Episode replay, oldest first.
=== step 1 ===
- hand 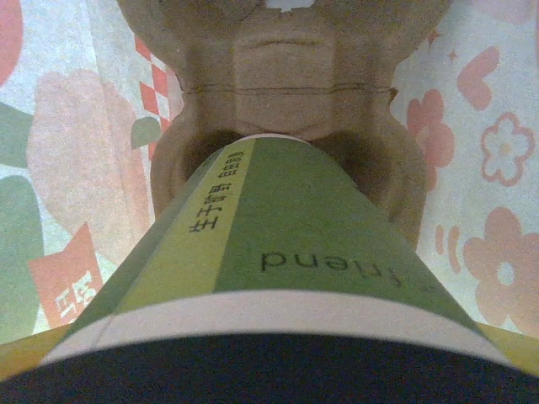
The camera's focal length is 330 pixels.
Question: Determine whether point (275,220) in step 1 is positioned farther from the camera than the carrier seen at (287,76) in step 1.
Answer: no

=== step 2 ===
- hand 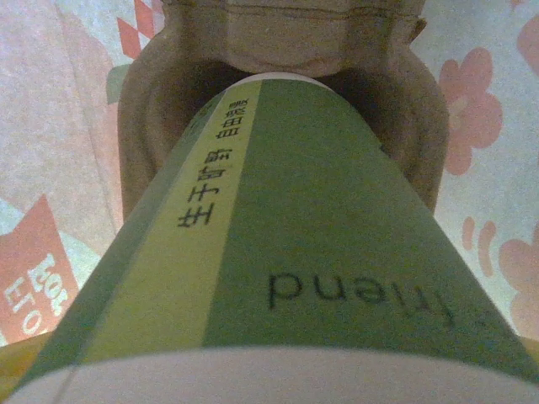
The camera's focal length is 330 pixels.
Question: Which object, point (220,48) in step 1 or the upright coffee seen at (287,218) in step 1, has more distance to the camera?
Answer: point (220,48) in step 1

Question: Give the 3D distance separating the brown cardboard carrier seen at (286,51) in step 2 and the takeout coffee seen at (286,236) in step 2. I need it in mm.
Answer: 93

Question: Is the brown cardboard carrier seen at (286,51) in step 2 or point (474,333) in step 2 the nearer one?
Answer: point (474,333) in step 2

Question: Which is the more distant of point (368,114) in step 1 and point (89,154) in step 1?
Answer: point (89,154) in step 1

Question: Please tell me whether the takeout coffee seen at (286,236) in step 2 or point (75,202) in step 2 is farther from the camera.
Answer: point (75,202) in step 2

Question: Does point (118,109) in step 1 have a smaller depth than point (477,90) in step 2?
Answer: no

